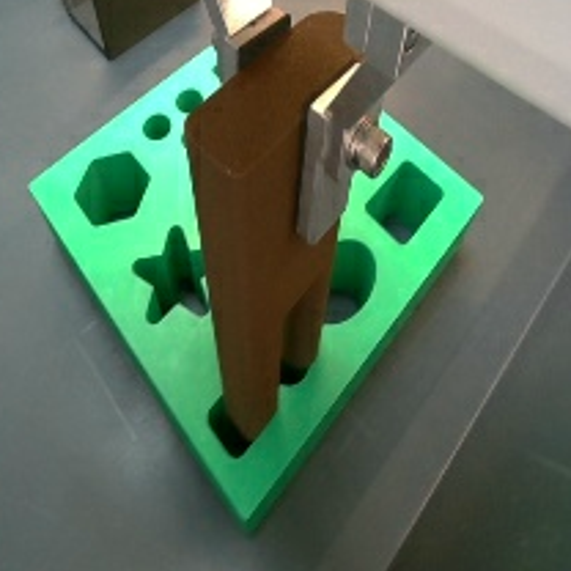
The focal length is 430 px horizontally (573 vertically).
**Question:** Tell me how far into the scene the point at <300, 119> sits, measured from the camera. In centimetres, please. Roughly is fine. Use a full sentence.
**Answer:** From the lens, the point at <300, 119> is about 12 cm away.

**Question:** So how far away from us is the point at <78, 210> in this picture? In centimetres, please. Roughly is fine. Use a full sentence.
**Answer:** In camera coordinates, the point at <78, 210> has a depth of 29 cm.

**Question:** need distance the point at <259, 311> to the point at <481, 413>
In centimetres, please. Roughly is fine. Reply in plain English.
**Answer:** Straight-line distance, the point at <259, 311> to the point at <481, 413>: 21 cm.

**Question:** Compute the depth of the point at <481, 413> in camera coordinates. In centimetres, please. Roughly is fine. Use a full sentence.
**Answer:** The distance between the lens and the point at <481, 413> is 30 cm.

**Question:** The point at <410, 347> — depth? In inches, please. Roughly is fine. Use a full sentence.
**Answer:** From the viewpoint of this photo, the point at <410, 347> is 12 in away.

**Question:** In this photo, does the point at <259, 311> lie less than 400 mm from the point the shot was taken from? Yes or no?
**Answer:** Yes

